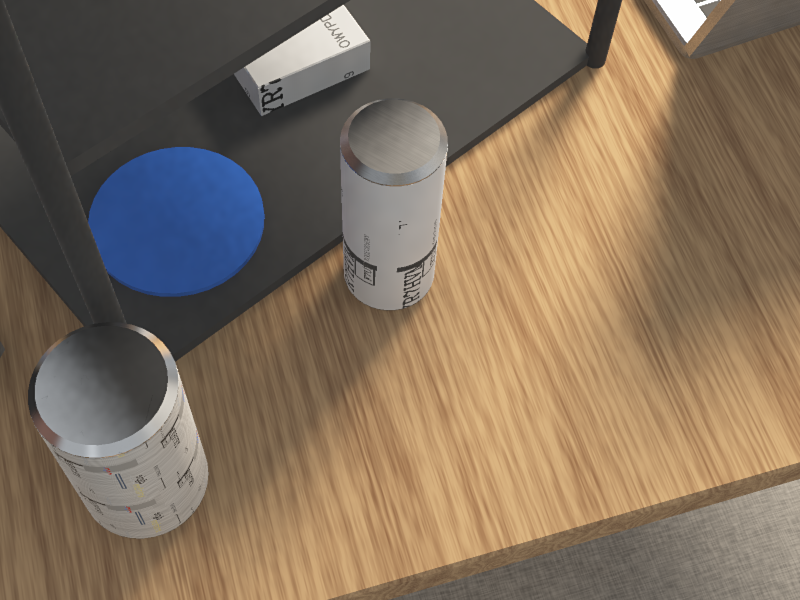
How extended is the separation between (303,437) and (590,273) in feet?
0.645

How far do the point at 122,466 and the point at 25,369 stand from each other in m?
0.165

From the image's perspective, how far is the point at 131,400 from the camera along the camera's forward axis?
50.7cm

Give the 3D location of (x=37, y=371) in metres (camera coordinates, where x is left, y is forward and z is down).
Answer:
(0.161, 0.514, 0.032)

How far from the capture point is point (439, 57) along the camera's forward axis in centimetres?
75.4

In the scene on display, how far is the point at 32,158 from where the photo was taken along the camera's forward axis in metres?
0.442

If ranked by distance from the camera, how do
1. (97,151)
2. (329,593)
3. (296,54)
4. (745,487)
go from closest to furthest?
1. (97,151)
2. (329,593)
3. (745,487)
4. (296,54)

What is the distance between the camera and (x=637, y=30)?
2.563ft

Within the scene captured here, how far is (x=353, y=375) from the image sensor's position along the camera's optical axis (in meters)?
0.651

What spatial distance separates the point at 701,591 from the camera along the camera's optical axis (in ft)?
4.861

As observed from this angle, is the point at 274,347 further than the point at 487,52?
No

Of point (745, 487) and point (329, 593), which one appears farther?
point (745, 487)

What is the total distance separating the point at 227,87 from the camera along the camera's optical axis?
737mm

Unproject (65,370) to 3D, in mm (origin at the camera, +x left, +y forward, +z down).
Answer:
(148, 513, 31)

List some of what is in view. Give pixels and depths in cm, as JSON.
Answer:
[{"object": "can", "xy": [120, 428], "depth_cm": 50.1}]

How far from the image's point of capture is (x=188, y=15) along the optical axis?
19.93 inches

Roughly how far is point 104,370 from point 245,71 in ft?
0.865

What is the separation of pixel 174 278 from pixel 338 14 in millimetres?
203
